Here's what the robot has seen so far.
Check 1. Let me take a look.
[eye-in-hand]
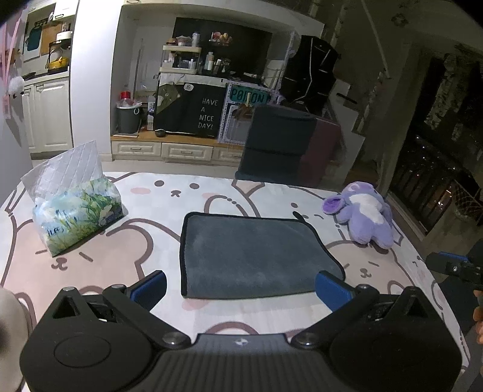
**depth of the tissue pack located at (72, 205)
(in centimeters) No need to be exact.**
about 30 centimeters

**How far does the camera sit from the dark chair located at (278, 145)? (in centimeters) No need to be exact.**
about 120 centimeters

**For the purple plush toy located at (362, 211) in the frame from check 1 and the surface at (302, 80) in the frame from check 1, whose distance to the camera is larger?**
the surface at (302, 80) in the frame from check 1

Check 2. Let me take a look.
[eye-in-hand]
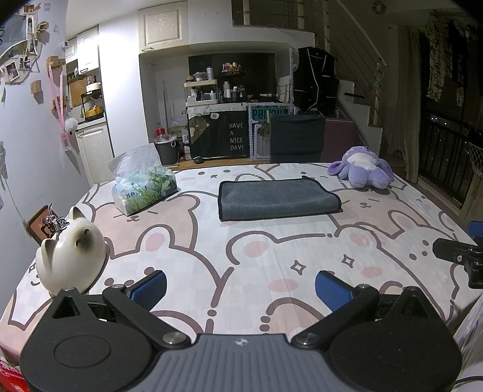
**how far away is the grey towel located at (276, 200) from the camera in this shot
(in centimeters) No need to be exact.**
about 57 centimeters

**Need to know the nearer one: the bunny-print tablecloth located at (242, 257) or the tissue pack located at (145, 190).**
the bunny-print tablecloth

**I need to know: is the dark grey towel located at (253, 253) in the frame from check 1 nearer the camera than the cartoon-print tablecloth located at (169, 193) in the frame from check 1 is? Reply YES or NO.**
YES

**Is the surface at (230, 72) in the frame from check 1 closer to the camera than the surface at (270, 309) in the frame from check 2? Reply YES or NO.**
NO

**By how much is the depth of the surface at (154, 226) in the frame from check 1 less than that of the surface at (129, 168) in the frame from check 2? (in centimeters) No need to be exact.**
12 centimeters

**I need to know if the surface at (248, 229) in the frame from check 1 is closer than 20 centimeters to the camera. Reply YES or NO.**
NO

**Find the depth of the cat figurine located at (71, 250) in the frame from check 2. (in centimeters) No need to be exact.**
about 31 centimeters

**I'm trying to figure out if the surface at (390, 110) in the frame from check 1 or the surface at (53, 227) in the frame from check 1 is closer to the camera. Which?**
the surface at (53, 227) in the frame from check 1

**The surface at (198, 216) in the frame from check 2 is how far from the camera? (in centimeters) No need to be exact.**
about 53 centimeters

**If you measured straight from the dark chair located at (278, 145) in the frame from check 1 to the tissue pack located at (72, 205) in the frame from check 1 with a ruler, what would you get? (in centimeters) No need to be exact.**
about 110 centimeters

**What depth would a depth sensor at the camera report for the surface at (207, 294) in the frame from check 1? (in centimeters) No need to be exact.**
about 32 centimeters

